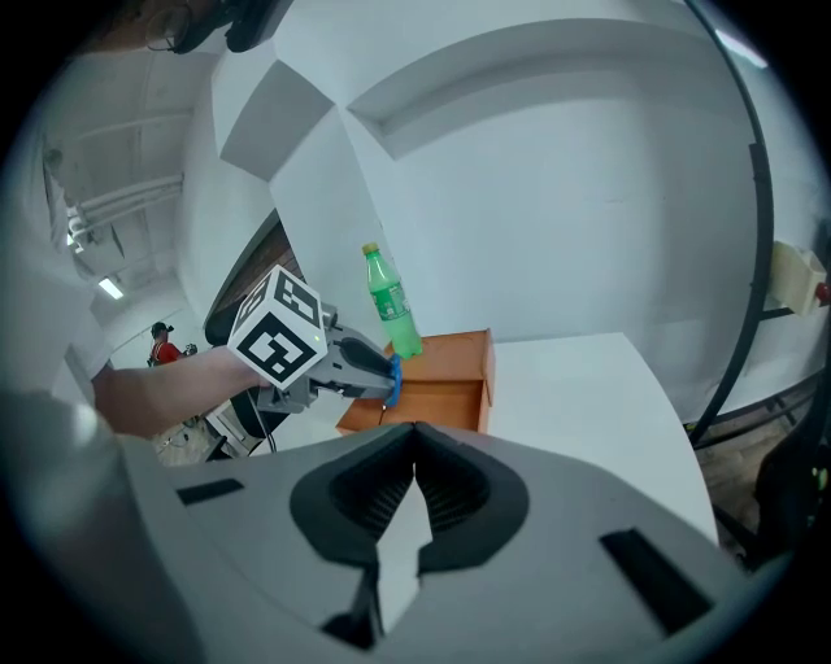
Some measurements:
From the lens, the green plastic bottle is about 34.6 cm away.
